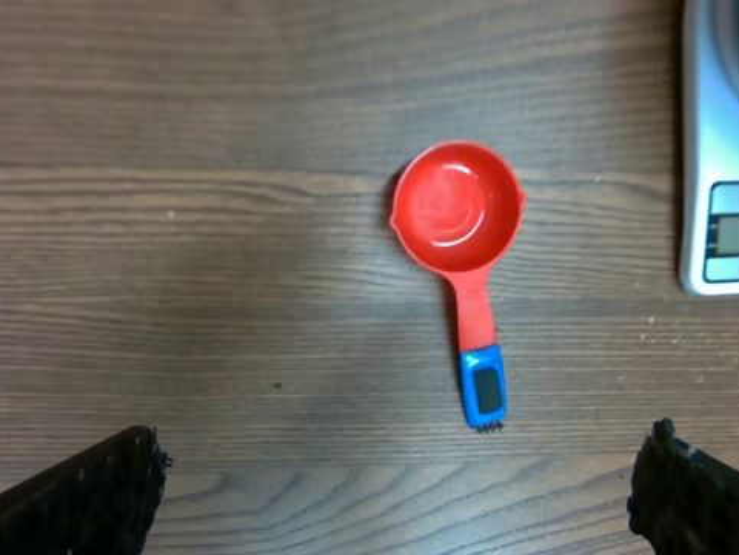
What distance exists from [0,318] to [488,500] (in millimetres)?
276

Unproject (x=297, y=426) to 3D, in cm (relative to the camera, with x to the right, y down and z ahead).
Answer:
(-3.8, 8.0, 27.4)

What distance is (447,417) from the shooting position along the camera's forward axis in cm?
27.6

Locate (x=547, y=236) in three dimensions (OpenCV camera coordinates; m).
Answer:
(0.100, -0.023, 0.273)

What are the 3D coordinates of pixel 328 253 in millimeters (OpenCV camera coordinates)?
(-21, -13, 270)

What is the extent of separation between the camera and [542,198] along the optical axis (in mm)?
272

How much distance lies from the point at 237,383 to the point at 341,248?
0.295 ft

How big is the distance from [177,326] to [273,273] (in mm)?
56

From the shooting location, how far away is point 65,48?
261 mm

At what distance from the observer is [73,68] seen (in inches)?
10.32

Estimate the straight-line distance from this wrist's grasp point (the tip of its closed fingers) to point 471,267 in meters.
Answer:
0.17

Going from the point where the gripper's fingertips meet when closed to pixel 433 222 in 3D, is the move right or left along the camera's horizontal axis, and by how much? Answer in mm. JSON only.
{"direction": "right", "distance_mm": 28}

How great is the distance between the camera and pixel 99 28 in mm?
262

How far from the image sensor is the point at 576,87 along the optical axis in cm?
27.0

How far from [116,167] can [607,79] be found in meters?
0.27

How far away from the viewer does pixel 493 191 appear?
0.836 feet

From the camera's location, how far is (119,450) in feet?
0.28

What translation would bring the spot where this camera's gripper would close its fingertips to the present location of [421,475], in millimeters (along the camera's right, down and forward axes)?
(23, 77, 183)

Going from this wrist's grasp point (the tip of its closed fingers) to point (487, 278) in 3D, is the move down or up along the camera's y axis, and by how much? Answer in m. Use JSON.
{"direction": "up", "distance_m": 0.033}

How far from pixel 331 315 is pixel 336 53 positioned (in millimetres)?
139

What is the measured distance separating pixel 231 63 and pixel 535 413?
0.25 m

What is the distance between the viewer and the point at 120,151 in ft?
0.87
